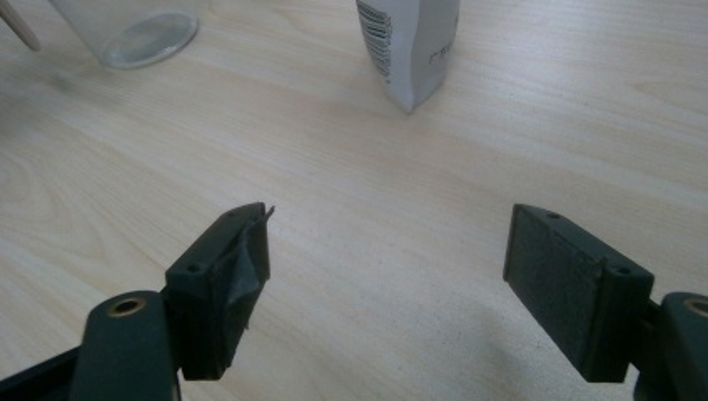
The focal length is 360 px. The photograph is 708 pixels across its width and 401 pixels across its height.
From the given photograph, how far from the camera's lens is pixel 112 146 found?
21.0cm

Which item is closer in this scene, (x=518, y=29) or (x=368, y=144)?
(x=368, y=144)

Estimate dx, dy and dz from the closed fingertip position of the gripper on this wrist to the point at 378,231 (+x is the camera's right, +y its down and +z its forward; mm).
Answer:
(1, 6, 38)

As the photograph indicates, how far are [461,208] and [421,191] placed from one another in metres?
0.018

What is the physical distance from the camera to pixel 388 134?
0.179 metres

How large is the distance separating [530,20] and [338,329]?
0.204 m

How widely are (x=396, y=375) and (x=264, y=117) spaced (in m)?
0.146

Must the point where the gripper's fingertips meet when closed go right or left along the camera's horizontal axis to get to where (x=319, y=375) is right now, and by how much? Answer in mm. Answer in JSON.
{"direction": "left", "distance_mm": 20}

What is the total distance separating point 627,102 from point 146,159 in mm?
244

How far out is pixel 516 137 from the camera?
6.50 inches

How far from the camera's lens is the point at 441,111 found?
18.2cm

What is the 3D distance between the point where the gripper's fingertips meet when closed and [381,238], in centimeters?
3.7

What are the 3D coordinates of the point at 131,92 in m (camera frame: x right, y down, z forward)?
(-0.147, -0.071, 0.239)

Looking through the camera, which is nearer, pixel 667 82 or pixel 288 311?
pixel 288 311

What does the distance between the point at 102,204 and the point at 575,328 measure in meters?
0.209

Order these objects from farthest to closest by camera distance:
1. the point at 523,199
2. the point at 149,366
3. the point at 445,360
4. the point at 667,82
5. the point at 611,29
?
1. the point at 611,29
2. the point at 667,82
3. the point at 523,199
4. the point at 445,360
5. the point at 149,366

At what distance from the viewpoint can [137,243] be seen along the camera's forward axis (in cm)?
16.8

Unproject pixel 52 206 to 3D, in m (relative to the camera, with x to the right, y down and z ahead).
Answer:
(-0.160, 0.003, 0.192)

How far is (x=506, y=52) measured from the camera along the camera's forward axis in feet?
0.653

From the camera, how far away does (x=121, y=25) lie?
0.735 feet

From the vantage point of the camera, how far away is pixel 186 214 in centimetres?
17.3

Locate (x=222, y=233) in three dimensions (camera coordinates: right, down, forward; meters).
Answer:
(-0.028, 0.007, 0.079)

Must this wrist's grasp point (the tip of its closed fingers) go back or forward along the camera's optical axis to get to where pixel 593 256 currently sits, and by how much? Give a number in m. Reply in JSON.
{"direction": "back", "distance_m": 0.044}

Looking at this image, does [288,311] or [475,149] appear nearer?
[288,311]

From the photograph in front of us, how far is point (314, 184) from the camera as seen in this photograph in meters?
0.169

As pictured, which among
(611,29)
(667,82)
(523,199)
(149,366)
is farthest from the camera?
(611,29)

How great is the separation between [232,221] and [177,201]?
11.0cm
